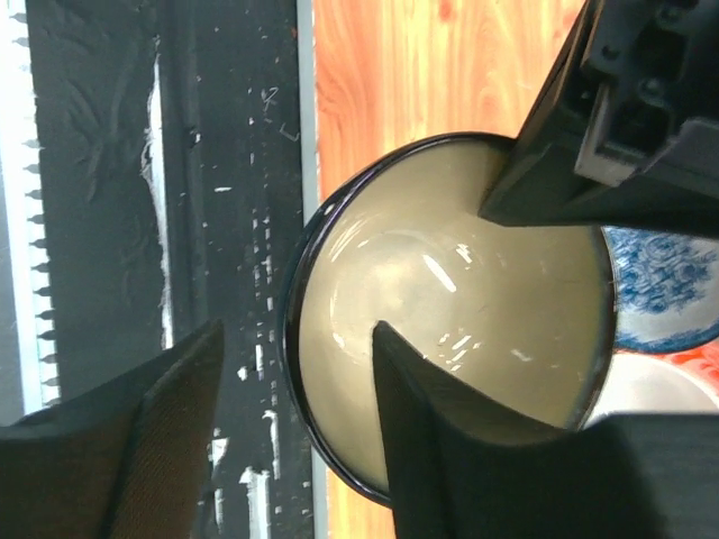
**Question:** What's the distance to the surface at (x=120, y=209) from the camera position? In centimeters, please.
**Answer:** 22.3 centimeters

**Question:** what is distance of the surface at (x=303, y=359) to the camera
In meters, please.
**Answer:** 0.145 meters

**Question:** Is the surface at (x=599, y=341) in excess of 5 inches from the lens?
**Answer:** yes

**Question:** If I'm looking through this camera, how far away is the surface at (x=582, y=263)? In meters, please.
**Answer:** 0.183 meters

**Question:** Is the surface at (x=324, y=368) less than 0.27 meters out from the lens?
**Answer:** yes

